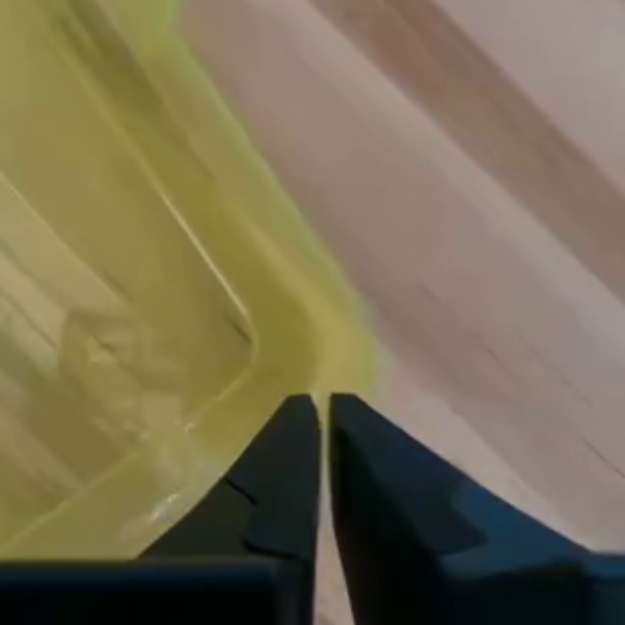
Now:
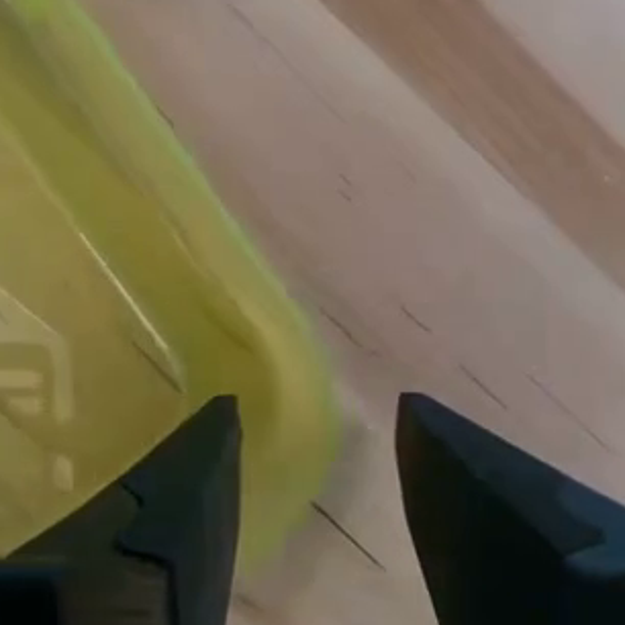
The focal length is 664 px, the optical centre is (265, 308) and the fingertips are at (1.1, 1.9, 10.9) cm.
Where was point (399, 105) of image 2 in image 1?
[422, 131]
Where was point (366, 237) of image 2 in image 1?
[398, 232]
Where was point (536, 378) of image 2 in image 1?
[528, 344]
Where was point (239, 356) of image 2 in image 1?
[299, 318]
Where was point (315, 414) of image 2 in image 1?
[358, 359]
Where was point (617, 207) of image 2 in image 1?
[591, 211]
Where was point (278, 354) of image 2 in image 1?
[329, 317]
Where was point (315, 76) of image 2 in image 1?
[360, 108]
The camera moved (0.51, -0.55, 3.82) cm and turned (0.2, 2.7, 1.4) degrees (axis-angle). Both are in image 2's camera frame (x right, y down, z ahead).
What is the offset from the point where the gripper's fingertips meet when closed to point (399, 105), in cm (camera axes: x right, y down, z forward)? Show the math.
Match in image 1: (422, 131)
Lens distortion: small
Without the rotation = (422, 131) rotated by (-0.2, -2.7, -1.4) degrees = (385, 132)
Disparity in y = 132 - 105 = 27 px
Pixels from centre = 132 - 308 = -176 px
Depth = (focal length · move down - pixels from centre · move ahead) / disparity = (664 · (-0.55) - (-176) · 3.82) / 27 = (-365.2 - (-672.32)) / 27 = 307.12 / 27 = 11.4 cm
Right of the camera = (x - centre x) · depth / focal length = (399 - 265) · 11.4 / 664 = 2.3 cm
Down from the camera = (y - centre y) · depth / focal length = (105 - 308) · 11.4 / 664 = -3.5 cm
Offset = (right, down, depth) - fingertips = (2.3, -3.5, 11.4) - (1.1, 1.9, 10.9) = (1.2, -5.4, 0.5) cm
Between the fingers? no
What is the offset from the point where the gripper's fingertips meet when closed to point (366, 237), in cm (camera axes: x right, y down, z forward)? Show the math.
Match in image 1: (398, 232)
Lens distortion: small
Without the rotation = (398, 232) rotated by (-0.2, -2.7, -1.4) degrees = (364, 232)
Disparity in y = 232 - 237 = -5 px, too small to triangulate
Depth by eye ≈ 11.6 cm
Right of the camera = (x - centre x) · depth / focal length = (366 - 265) · 11.6 / 664 = 1.8 cm
Down from the camera = (y - centre y) · depth / focal length = (237 - 308) · 11.6 / 664 = -1.2 cm
Offset = (right, down, depth) - fingertips = (1.8, -1.2, 11.6) - (1.1, 1.9, 10.9) = (0.7, -3.1, 0.7) cm
Between the fingers? no
